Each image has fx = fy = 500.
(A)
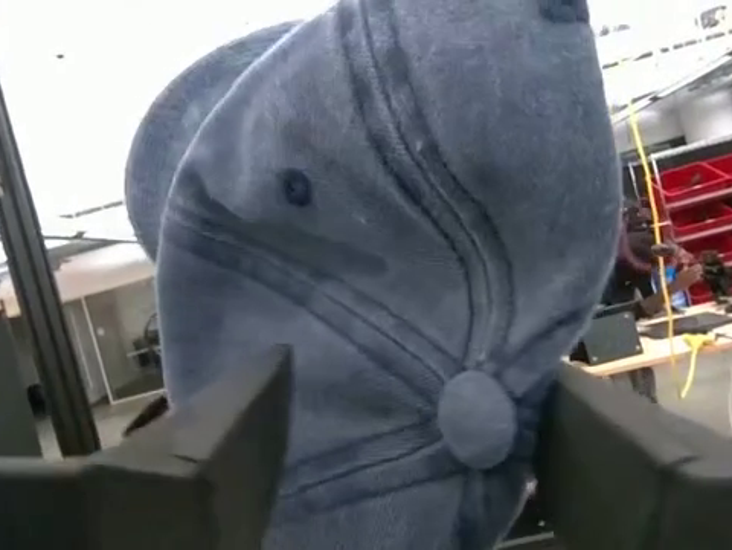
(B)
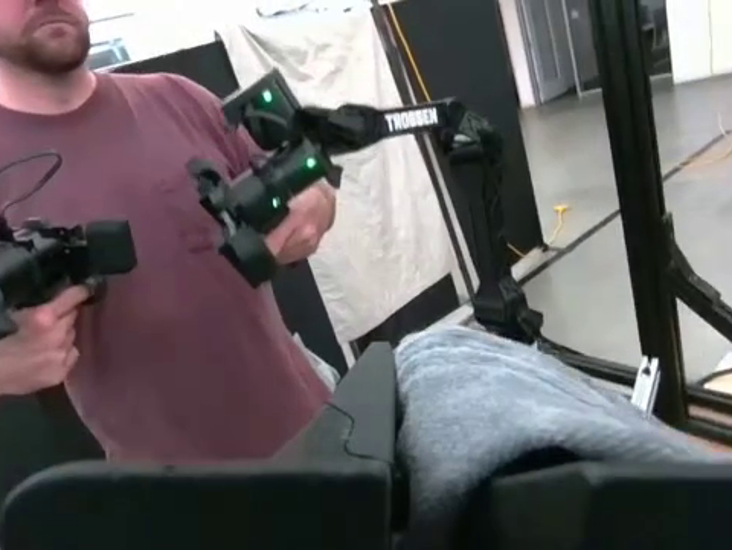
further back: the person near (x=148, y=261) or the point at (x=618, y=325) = the point at (x=618, y=325)
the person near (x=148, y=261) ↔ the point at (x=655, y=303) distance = 62.2cm
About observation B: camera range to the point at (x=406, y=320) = 265.2cm
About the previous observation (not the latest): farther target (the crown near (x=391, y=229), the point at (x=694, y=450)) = the crown near (x=391, y=229)
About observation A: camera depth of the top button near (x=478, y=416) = 9.0cm
